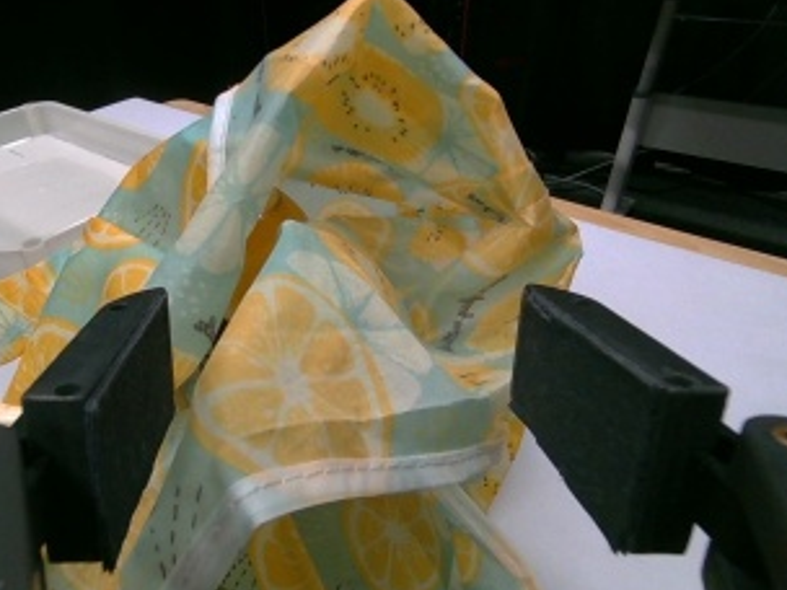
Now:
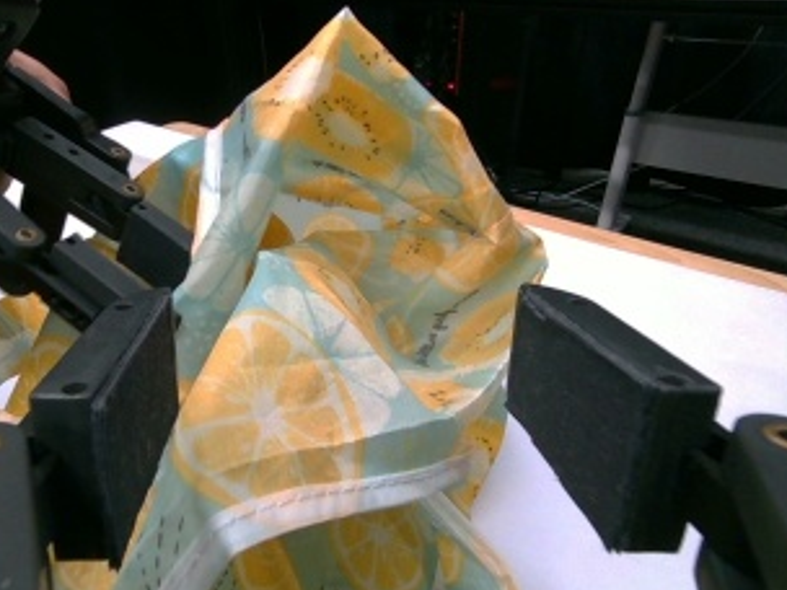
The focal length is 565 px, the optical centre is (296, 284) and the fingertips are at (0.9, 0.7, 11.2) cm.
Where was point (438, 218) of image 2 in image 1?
[464, 204]
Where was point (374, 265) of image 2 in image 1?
[393, 252]
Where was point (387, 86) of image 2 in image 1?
[421, 60]
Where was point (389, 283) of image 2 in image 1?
[410, 270]
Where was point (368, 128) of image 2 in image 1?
[397, 106]
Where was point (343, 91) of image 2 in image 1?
[372, 67]
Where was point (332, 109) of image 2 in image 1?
[359, 87]
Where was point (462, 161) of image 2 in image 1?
[499, 139]
